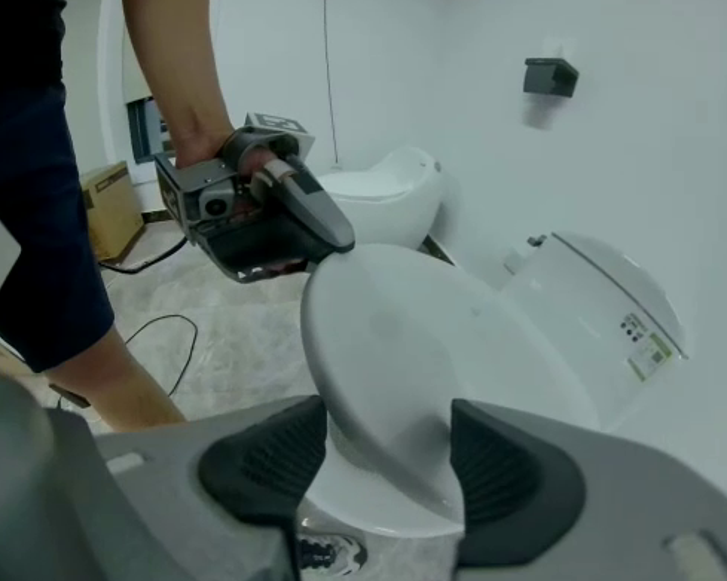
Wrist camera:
Let me know whether the spot at pixel (339, 110) is farther from the camera than 620 mm.
yes

Which is further into the scene, the spot at pixel (260, 400) or the spot at pixel (240, 278)? Answer in a sentence.
Ranking the spot at pixel (260, 400) and the spot at pixel (240, 278) by depth, the farther comes out as the spot at pixel (260, 400).

What is the range offset of the spot at pixel (403, 184) behind the spot at pixel (527, 278)? Answer in a sentence.
The front-to-back separation from the spot at pixel (527, 278) back to the spot at pixel (403, 184) is 607 mm.

Next: the spot at pixel (540, 225) or the spot at pixel (338, 211), which is closer to the camera? Answer in a sentence.
Between the spot at pixel (540, 225) and the spot at pixel (338, 211), the one more in the foreground is the spot at pixel (338, 211).

